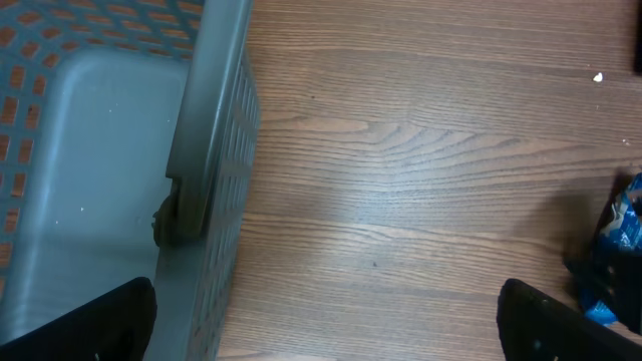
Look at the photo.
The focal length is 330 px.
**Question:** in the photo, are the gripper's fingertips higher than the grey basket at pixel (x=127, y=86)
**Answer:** No.

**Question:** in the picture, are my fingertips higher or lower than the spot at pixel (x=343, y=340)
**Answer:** The fingertips are higher in the picture.

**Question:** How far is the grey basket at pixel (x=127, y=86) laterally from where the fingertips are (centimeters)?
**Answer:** From here, 23.5 centimeters left.

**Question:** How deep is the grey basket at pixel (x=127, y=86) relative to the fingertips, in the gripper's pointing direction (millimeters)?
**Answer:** About 327 millimeters, forward only.

